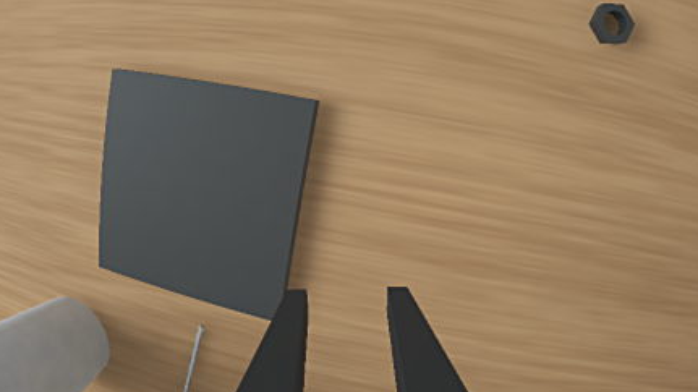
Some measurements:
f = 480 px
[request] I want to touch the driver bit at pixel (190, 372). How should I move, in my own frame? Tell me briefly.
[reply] The fingertips need to go 8.4 cm left, 10.1 cm down and 7.3 cm forward.
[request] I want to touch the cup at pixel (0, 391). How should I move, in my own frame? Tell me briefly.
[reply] The fingertips need to go 14.9 cm left, 6.0 cm down and 0.6 cm forward.
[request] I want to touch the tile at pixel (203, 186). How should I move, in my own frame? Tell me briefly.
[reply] The fingertips need to go 6.2 cm left, 0.0 cm up and 8.4 cm forward.
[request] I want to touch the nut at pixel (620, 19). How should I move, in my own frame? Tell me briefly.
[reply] The fingertips need to go 11.4 cm right, 7.9 cm up and 7.3 cm forward.
